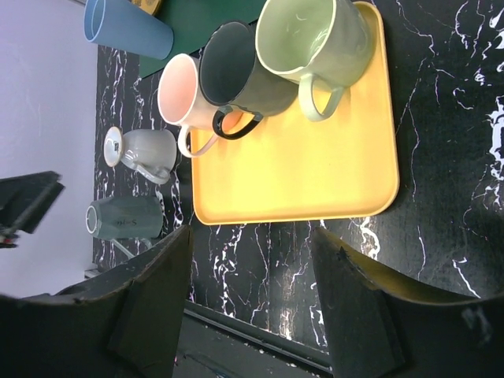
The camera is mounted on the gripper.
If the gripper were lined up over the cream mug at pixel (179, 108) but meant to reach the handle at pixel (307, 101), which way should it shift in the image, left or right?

right

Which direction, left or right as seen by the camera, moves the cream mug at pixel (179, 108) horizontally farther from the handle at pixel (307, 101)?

left

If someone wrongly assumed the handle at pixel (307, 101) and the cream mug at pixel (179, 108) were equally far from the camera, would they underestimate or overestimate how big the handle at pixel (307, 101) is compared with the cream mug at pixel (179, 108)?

overestimate

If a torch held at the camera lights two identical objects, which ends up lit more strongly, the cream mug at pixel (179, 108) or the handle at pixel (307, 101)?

the handle

